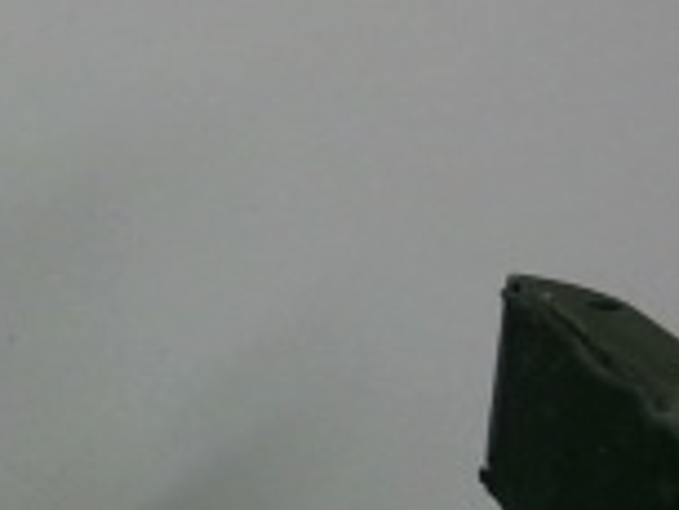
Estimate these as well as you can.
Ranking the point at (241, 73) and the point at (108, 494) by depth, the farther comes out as the point at (241, 73).
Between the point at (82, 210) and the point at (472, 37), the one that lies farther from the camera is the point at (472, 37).
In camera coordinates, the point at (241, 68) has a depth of 20.6 centimeters.
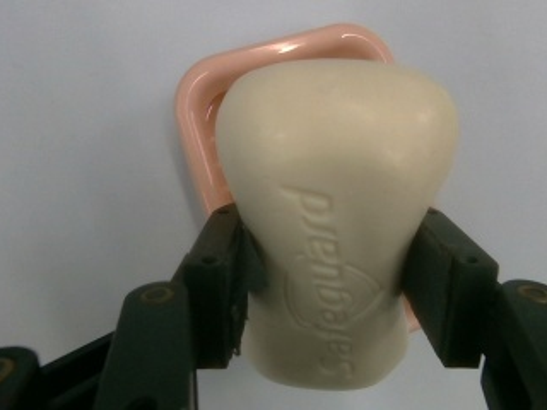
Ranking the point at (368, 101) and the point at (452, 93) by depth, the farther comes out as the point at (452, 93).
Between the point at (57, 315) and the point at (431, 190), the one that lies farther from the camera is the point at (57, 315).
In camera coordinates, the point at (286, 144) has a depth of 7.5 centimeters.
